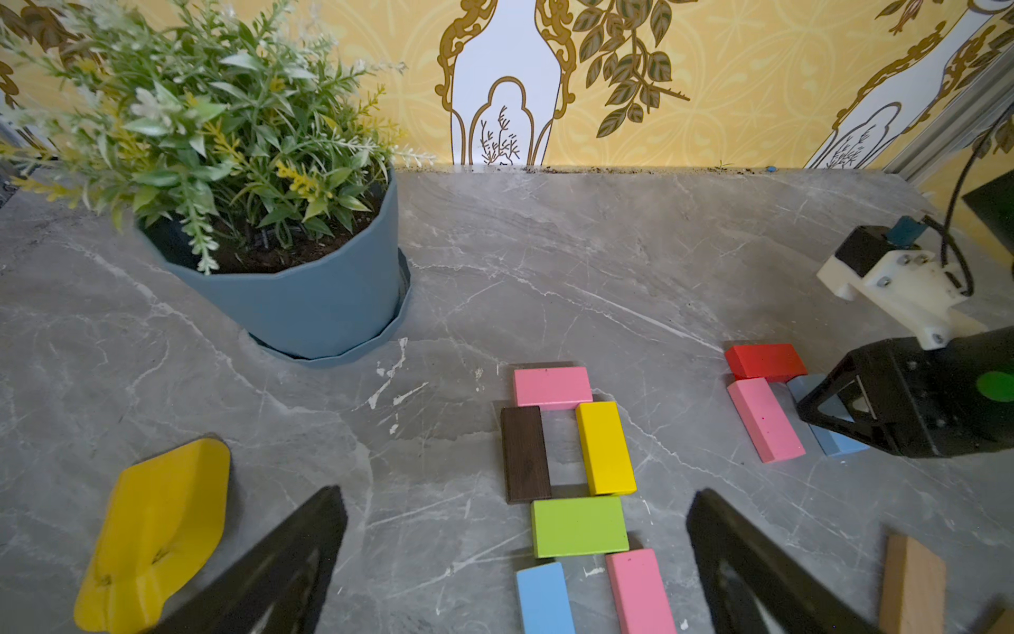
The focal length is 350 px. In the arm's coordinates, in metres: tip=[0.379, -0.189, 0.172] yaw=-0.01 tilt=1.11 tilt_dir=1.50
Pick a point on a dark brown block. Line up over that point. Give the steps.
Dark brown block: pixel (525, 456)
Where the gripper would land: (479, 553)
Gap right in the picture ~ 0.028 m
Gap up in the picture ~ 0.052 m
Picture right, in the arm's axes = (cos(yaw), sin(yaw)) = (cos(-0.01), sin(-0.01)) = (1.000, -0.010)
Picture up, in the arm's axes = (-sin(yaw), cos(yaw)) = (0.010, 1.000)
Move = gap right * picture right + gap up * picture up = 0.028 * (1.000, -0.010) + 0.052 * (0.010, 1.000) = (0.029, 0.052) m
New position = tip + move = (0.379, -0.189) + (0.029, 0.052) = (0.408, -0.137) m
Length of the move = sqrt(0.029**2 + 0.052**2) = 0.060 m
Lined up already (within 0.02 m)? 0.060 >= 0.02, so no
